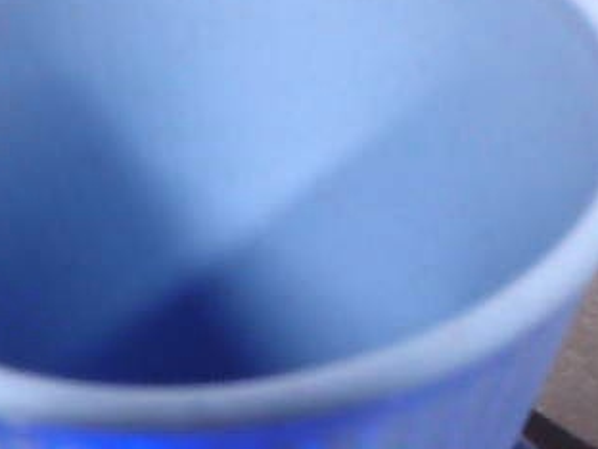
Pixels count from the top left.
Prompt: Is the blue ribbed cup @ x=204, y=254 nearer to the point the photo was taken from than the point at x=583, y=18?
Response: No.

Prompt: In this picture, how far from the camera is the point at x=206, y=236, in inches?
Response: Roughly 5.2 in.

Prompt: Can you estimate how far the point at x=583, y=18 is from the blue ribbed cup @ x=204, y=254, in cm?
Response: Roughly 7.0 cm.

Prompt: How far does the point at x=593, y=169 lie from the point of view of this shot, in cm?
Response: Roughly 7.6 cm.

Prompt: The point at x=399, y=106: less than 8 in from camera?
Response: Yes.

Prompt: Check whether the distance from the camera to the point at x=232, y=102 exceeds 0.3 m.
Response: No.

